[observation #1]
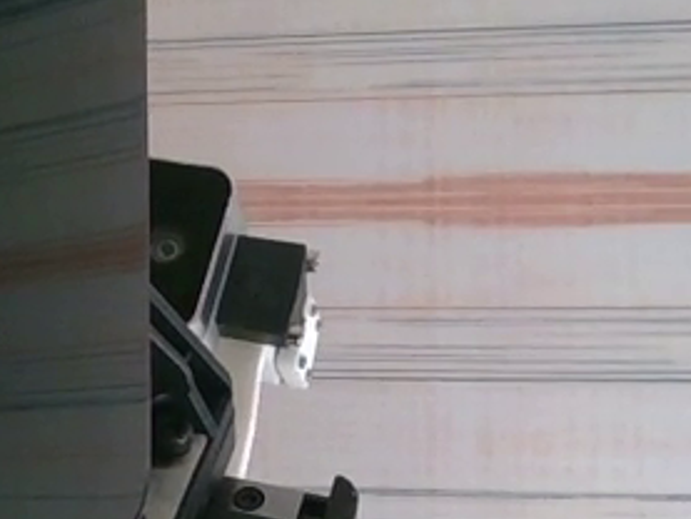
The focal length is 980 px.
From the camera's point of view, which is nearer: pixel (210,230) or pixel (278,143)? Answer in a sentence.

Measured from the camera, the closer of pixel (210,230) and pixel (278,143) is pixel (210,230).

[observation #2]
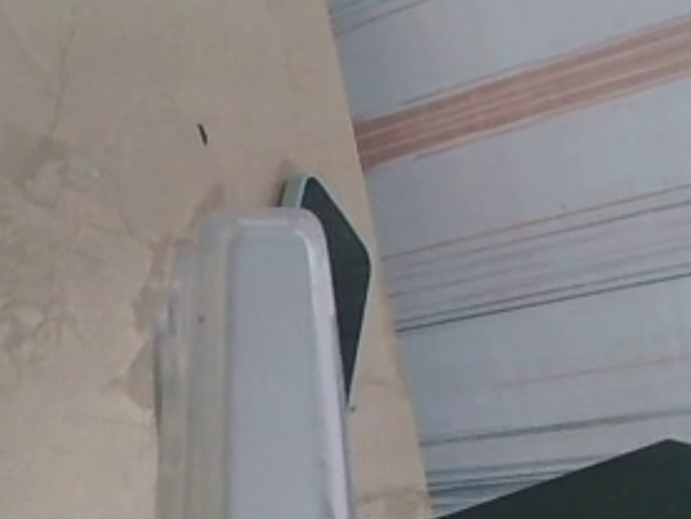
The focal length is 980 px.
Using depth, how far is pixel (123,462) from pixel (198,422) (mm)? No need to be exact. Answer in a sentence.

The segment joining pixel (123,462) and pixel (198,422) has a length of 265 millimeters.

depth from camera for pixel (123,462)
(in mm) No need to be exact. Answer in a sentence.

From the lens, pixel (123,462) is about 325 millimeters away.

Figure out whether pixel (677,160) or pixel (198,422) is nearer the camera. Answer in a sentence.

Depth-wise, of pixel (198,422) and pixel (677,160), the nearer is pixel (198,422).

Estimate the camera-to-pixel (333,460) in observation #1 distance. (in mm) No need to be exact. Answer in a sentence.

Pixel (333,460) in observation #1 is at a depth of 638 millimeters.

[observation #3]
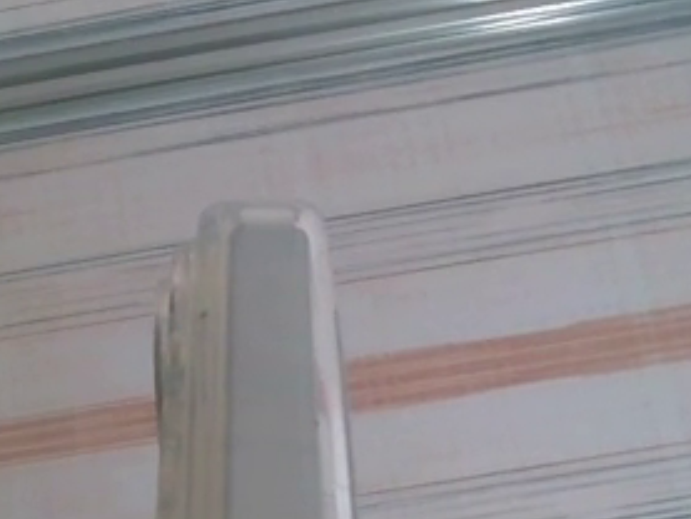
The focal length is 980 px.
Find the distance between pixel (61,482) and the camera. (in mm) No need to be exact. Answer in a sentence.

Looking through the camera, pixel (61,482) is about 629 millimeters away.

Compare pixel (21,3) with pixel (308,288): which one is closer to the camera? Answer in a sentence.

In the comparison between pixel (21,3) and pixel (308,288), the closer to the camera is pixel (308,288).

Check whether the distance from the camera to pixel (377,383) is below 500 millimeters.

No

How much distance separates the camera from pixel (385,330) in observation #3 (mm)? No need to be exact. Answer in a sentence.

Pixel (385,330) in observation #3 appears at a camera distance of 673 millimeters.

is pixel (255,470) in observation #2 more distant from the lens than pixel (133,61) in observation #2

No

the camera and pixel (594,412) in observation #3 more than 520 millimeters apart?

Yes

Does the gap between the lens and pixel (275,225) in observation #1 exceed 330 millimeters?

Yes

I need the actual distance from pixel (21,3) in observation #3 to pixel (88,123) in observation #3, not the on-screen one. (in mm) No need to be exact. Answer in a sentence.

Measured point to point, pixel (21,3) in observation #3 and pixel (88,123) in observation #3 are 100 millimeters apart.

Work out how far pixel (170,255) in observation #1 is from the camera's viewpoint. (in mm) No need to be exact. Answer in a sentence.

The camera sees pixel (170,255) in observation #1 at a depth of 206 millimeters.

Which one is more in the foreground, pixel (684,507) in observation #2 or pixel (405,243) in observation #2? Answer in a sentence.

In the depth comparison of pixel (684,507) in observation #2 and pixel (405,243) in observation #2, the closer one is pixel (684,507) in observation #2.

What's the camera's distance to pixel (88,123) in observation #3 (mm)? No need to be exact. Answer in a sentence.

The camera sees pixel (88,123) in observation #3 at a depth of 704 millimeters.

